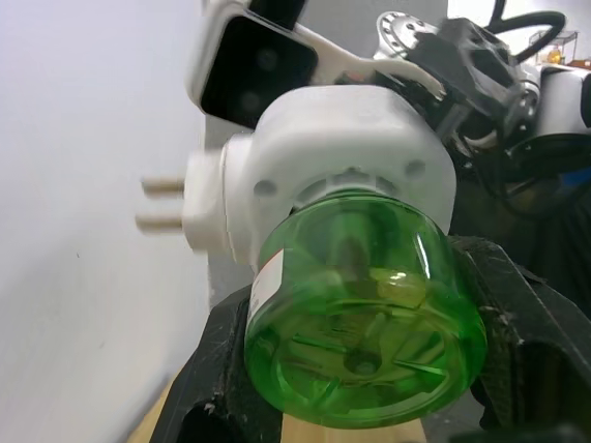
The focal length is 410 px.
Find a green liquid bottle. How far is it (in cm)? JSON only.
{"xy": [365, 331], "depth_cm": 7.0}
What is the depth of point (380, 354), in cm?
7.4
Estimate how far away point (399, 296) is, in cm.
6.6
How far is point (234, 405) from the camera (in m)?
0.063
